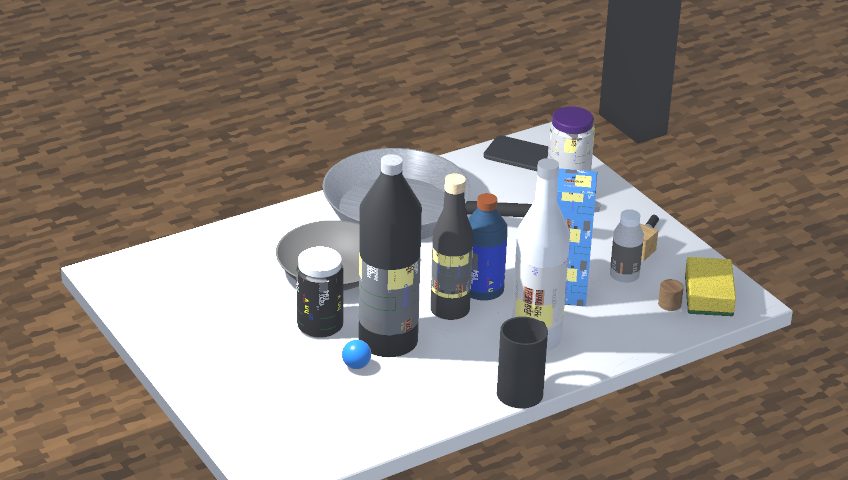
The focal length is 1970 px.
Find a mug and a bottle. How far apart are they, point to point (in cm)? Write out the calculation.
Mug: pixel (522, 362), depth ≈ 274.3 cm
Bottle: pixel (389, 263), depth ≈ 278.8 cm
Offset across the image ≈ 23.1 cm
Depth offset = 278.8 − 274.3 = 4.5 cm
Distance = √(offset across the image² + depth offset²) = √(23.1² + 4.5²) = 23.5 cm
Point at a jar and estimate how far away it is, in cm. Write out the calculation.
Location: (320, 292)
Edges: (319, 247), (319, 337)
Size in pixels = 337 − 247 = 90 px
Real size ≈ 13.4 cm
Distance from the camera = focal length × real size / size in pixels = 1970 × 13.4 / 90 = 293.3 cm
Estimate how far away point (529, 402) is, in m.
2.785
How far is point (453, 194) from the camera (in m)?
2.856
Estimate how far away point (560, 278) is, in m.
2.840
